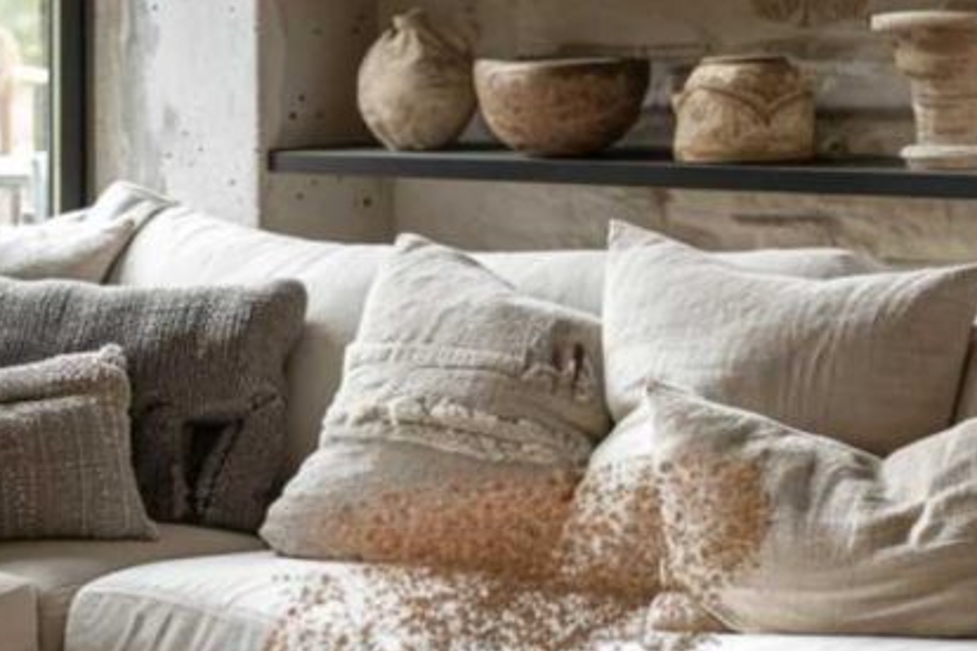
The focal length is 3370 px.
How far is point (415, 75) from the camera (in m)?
6.004
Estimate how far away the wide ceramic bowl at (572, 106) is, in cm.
575.4
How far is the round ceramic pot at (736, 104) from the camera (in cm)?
557.4
